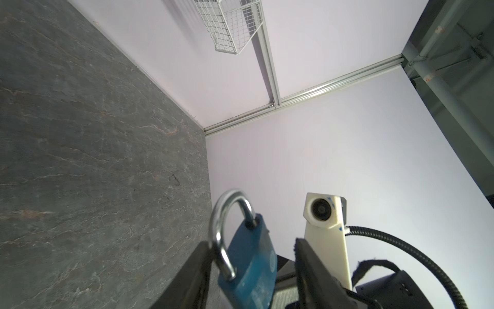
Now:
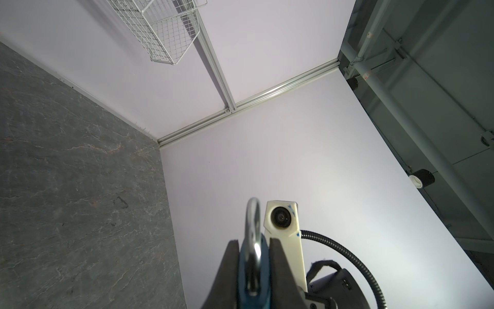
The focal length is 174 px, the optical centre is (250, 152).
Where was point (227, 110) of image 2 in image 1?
[271, 105]
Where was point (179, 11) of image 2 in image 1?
[243, 3]
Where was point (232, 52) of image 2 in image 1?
[287, 45]
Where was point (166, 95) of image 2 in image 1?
[218, 86]
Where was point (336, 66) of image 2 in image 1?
[399, 63]
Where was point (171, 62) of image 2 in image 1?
[234, 52]
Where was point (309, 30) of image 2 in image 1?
[373, 21]
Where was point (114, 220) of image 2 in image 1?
[169, 194]
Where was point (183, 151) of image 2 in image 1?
[225, 141]
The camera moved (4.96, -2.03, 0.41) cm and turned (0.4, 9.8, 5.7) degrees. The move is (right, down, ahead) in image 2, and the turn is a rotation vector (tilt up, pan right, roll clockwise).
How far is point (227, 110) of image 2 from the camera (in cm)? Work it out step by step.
In image 1: (271, 105)
Lens distortion: small
Without the rotation = (271, 105) rotated by (-0.4, -9.8, -5.7) degrees = (236, 106)
Parallax in x = 236 - 227 = 9 px, too small to triangulate
Depth ≈ 84.7 cm
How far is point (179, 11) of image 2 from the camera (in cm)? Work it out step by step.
In image 1: (243, 3)
Lens distortion: small, but non-square pixels can throw off triangulation
Depth ≈ 45.0 cm
